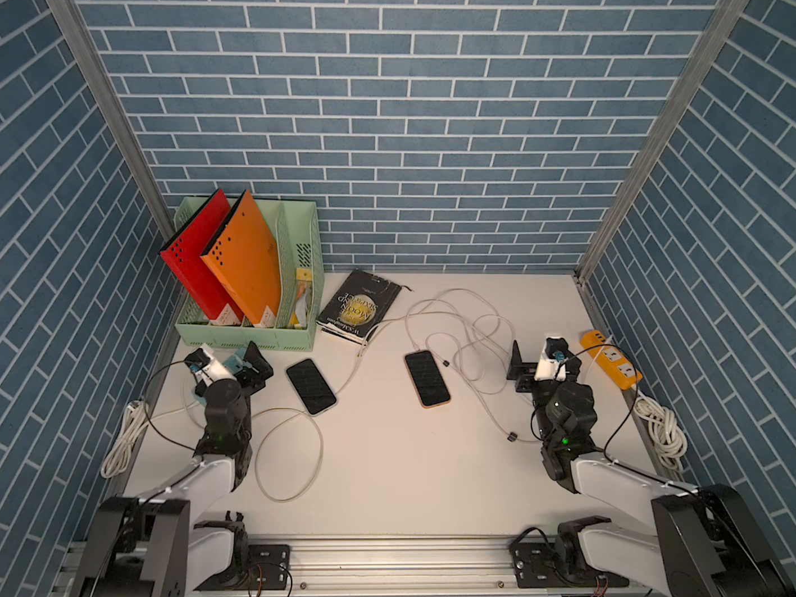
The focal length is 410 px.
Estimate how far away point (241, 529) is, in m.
0.683
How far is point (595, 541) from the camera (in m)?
0.619
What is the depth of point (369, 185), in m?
1.041
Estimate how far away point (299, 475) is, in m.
0.852
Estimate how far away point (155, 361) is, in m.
1.091
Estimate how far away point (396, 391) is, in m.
0.978
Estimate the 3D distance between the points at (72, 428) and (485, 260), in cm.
108.2
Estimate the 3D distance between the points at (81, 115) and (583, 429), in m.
1.088
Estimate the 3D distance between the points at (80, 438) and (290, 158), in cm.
73.5
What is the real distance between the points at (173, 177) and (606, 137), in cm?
104.0
